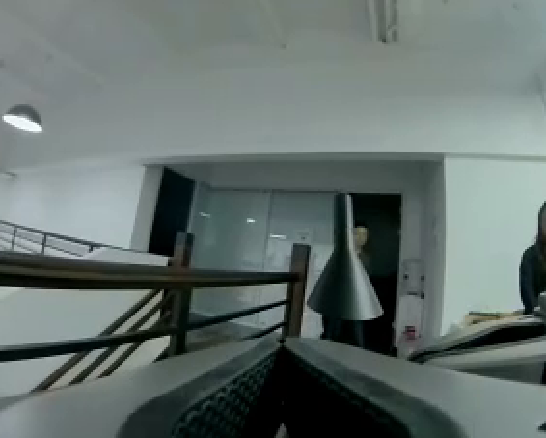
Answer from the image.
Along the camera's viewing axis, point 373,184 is 4.5 m out.
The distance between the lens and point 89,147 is 4.2 m.
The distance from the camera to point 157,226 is 4.6 m.
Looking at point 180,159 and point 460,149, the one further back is point 180,159.
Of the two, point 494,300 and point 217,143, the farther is point 217,143.
